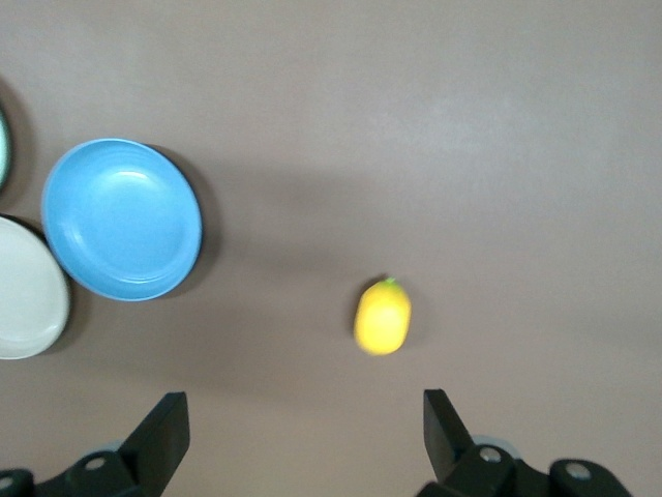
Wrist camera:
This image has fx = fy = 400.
Of the lemon @ (x=383, y=318) and the blue plate @ (x=121, y=221), the more distant from the viewpoint is the blue plate.
Taking its longest dimension, the lemon @ (x=383, y=318) measures about 9.0 cm.
A grasp on the lemon @ (x=383, y=318) requires a jaw opening of about 6.0 cm.
